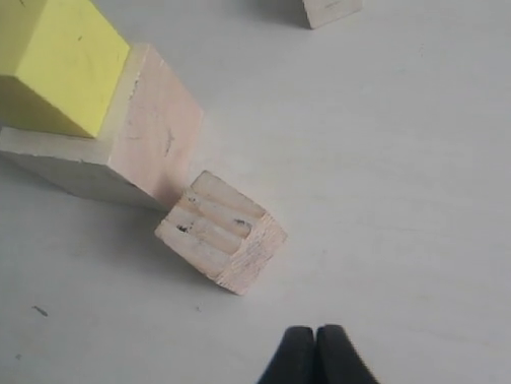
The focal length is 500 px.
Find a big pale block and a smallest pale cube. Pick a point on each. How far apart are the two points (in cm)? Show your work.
Big pale block: at (135, 165), depth: about 30.0 cm
Smallest pale cube: at (225, 234), depth: about 28.4 cm
Difference across the image: about 7.0 cm
Depth difference = 30.0 - 28.4 = 1.6 cm
Distance = sqrt(difference across the image^2 + depth difference^2) = sqrt(7.0^2 + 1.6^2) = 7.2 cm
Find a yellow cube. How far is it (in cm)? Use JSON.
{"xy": [57, 56], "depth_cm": 24.7}
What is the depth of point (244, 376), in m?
0.307
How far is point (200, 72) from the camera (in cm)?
38.5
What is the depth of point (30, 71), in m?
0.234
